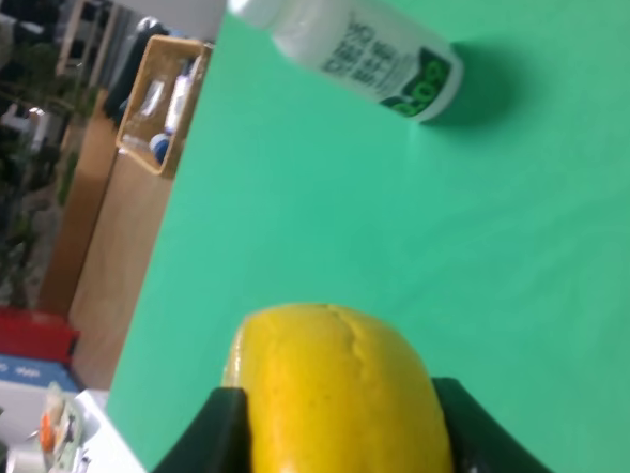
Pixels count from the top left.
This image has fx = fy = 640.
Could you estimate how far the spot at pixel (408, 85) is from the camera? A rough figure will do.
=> 396 millimetres
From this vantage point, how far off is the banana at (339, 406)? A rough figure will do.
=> 90 millimetres
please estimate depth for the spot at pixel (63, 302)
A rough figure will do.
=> 3452 millimetres
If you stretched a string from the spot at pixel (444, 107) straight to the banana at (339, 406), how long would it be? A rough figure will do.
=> 355 millimetres
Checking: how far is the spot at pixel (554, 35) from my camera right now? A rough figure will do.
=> 370 millimetres
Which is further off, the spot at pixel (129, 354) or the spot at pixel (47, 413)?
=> the spot at pixel (47, 413)
